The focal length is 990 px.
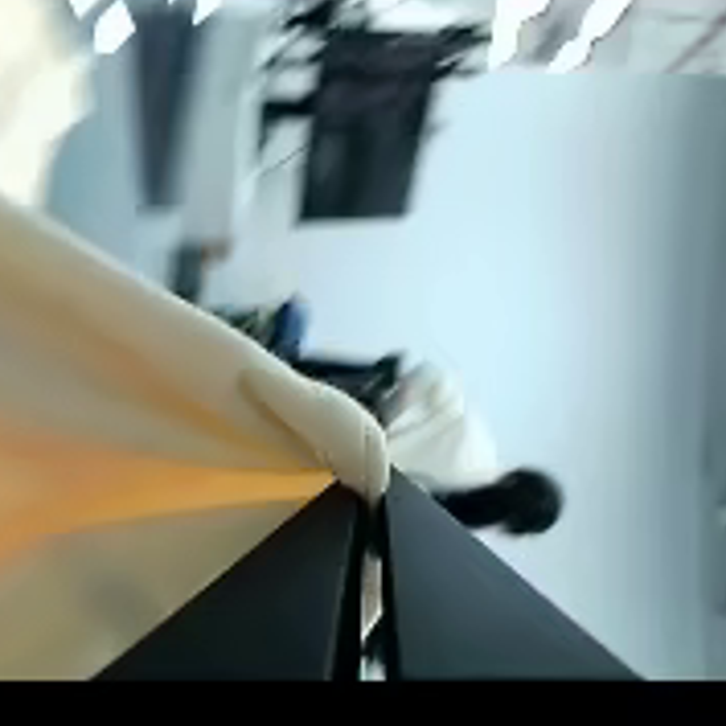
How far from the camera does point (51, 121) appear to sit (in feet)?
2.069

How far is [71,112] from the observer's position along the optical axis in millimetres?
657

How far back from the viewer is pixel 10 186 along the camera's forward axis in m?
0.586

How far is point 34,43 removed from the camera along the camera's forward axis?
0.580 m
